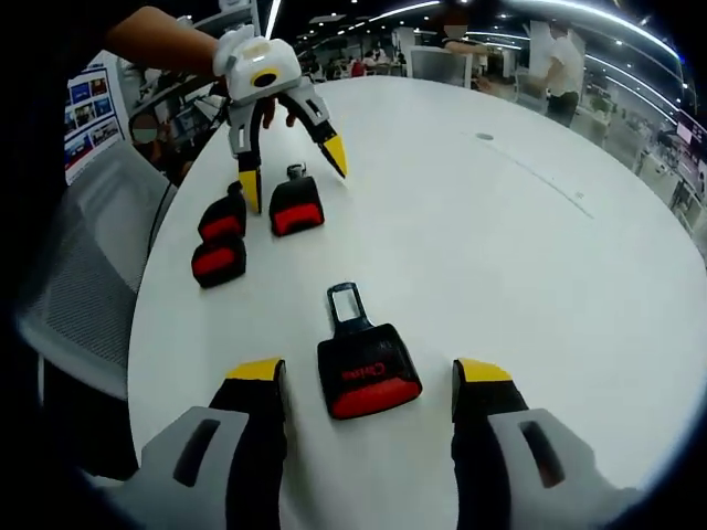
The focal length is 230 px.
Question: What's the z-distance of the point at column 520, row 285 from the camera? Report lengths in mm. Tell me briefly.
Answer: In this image, the depth of the point at column 520, row 285 is roughly 150 millimetres.

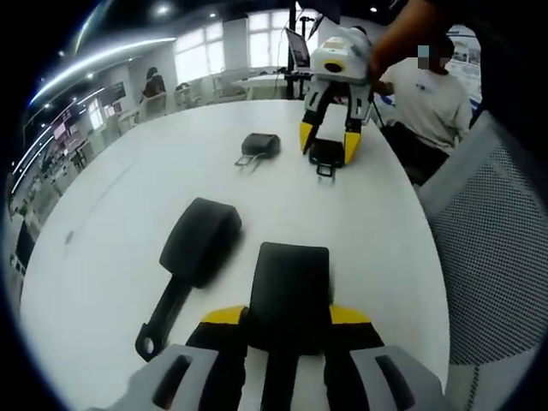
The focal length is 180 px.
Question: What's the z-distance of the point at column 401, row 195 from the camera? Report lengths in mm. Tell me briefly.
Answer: In this image, the depth of the point at column 401, row 195 is roughly 208 millimetres.

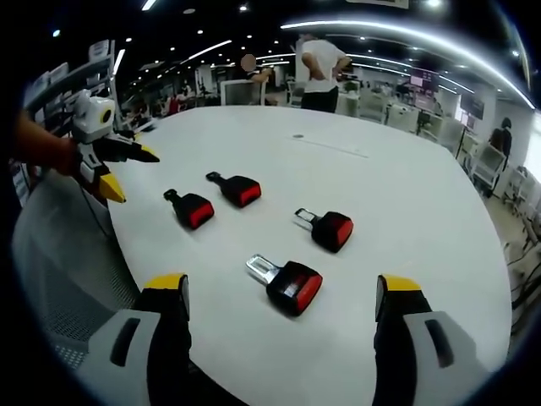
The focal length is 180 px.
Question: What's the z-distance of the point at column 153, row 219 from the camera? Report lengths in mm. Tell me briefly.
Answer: In this image, the depth of the point at column 153, row 219 is roughly 293 millimetres.

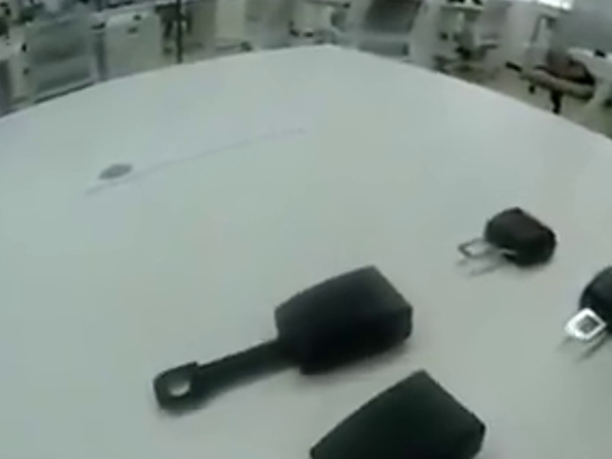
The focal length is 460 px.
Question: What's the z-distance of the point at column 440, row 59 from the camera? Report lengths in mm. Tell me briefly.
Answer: In this image, the depth of the point at column 440, row 59 is roughly 3967 millimetres.

